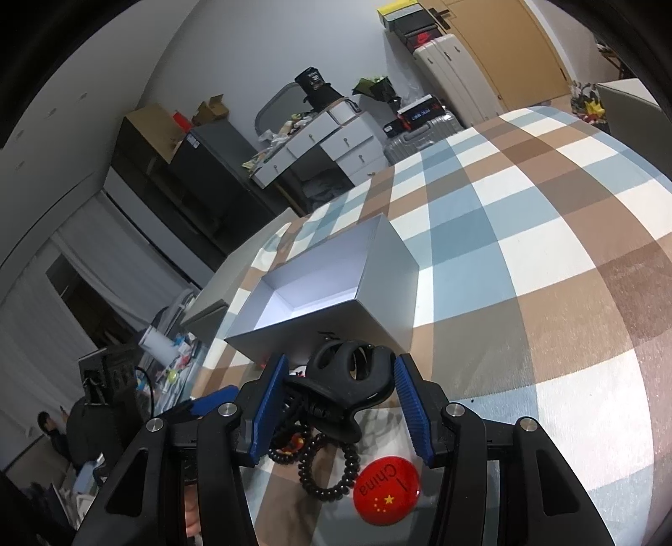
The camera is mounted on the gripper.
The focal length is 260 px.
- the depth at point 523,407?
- 0.099 metres.
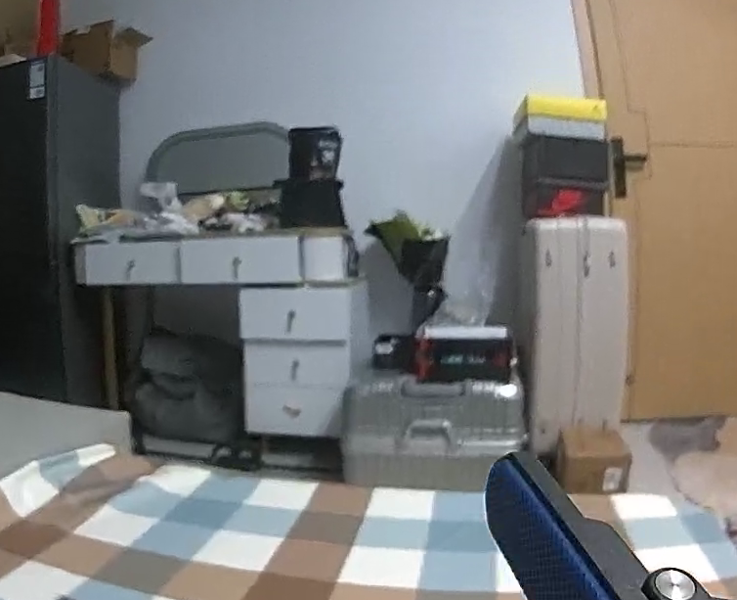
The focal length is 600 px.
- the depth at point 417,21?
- 2.117 metres.
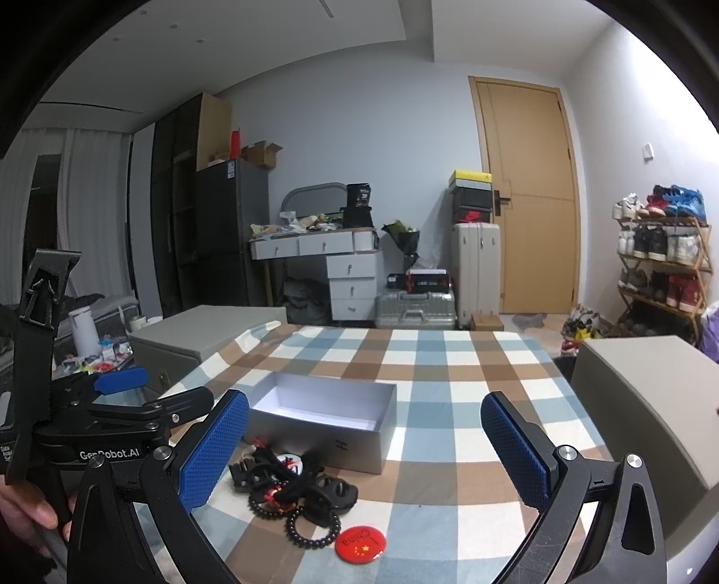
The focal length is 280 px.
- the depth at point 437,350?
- 0.578 metres.
